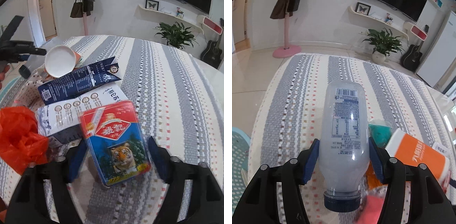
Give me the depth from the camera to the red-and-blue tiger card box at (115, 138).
Somewhere near 9.8 cm.
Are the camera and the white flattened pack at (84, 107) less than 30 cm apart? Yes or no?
Yes.
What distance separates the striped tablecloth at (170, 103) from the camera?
It's 17.9 cm away.
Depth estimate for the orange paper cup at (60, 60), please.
The depth is 14.3 cm.
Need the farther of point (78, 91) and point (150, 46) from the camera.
It's point (150, 46).
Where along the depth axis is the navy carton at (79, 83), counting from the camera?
15.5 cm or so.
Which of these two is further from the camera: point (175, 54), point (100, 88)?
Point (175, 54) sits farther back.
